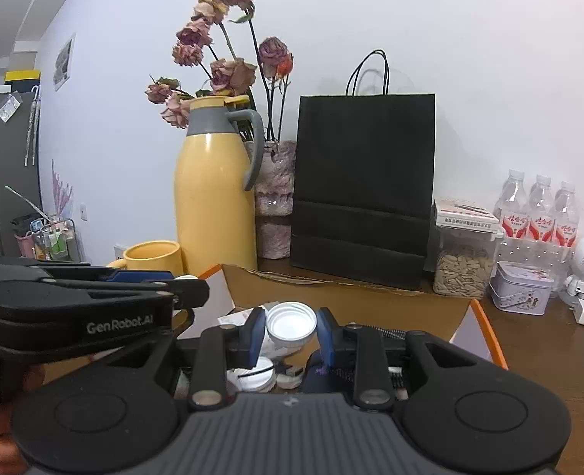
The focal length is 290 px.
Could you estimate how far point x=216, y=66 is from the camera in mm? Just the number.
422

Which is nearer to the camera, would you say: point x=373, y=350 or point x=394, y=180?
point x=373, y=350

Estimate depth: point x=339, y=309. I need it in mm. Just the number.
335

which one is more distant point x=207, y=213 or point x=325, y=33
point x=325, y=33

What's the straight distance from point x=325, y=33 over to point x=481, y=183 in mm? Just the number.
455

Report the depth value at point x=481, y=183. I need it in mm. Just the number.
458

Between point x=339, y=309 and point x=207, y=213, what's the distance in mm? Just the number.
244

